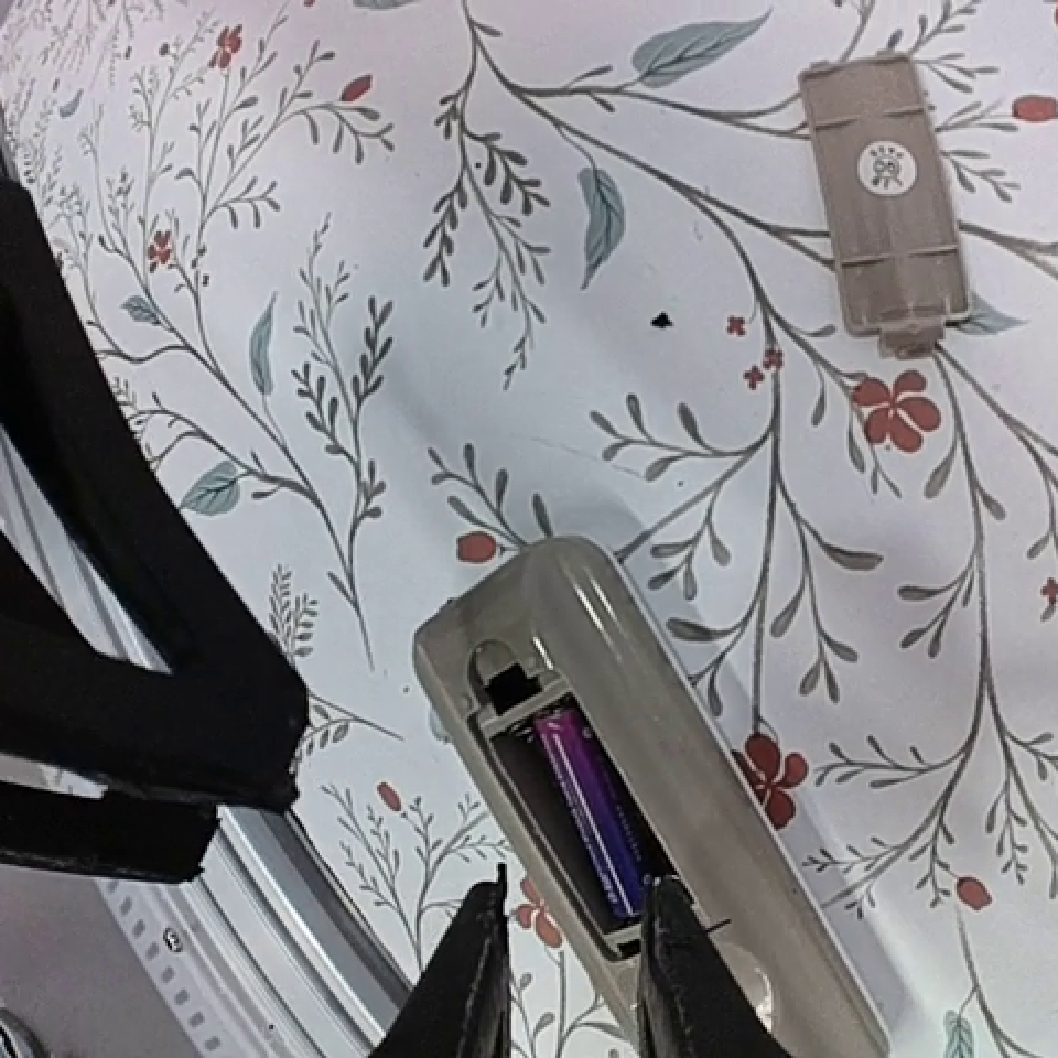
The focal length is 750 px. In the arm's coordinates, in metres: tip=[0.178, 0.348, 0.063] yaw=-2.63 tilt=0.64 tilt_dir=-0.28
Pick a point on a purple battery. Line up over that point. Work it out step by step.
Purple battery: at (585, 772)
Going straight down, the gripper lands at: (661, 821)
Error right in the picture ≈ -0.015 m
Error up in the picture ≈ 0.007 m
Picture right, in the arm's axes = (cos(yaw), sin(yaw)) = (cos(-2.63), sin(-2.63)) = (-0.872, -0.490)
Picture up, in the arm's axes = (-sin(yaw), cos(yaw)) = (0.490, -0.872)
Move = error right * picture right + error up * picture up = -0.015 * (-0.872, -0.490) + 0.007 * (0.490, -0.872) = (0.017, 0.001) m
Target = tip + move = (0.178, 0.348) + (0.017, 0.001) = (0.195, 0.349) m
Length of the move = sqrt(0.017^2 + 0.001^2) = 0.017 m
Lined up already (within 0.02 m)? 0.017 < 0.02, so yes
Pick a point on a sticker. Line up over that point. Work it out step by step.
Sticker: at (889, 170)
Going straight down, the gripper lands at: (661, 821)
Error right in the picture ≈ 0.042 m
Error up in the picture ≈ 0.116 m
Picture right, in the arm's axes = (cos(yaw), sin(yaw)) = (cos(-2.63), sin(-2.63)) = (-0.872, -0.490)
Picture up, in the arm's axes = (-sin(yaw), cos(yaw)) = (0.490, -0.872)
Move = error right * picture right + error up * picture up = 0.042 * (-0.872, -0.490) + 0.116 * (0.490, -0.872) = (0.020, -0.122) m
Target = tip + move = (0.178, 0.348) + (0.020, -0.122) = (0.198, 0.226) m
Length of the move = sqrt(0.020^2 + (-0.122)^2) = 0.124 m
Lined up already (within 0.02 m)? 0.124 >= 0.02, so no
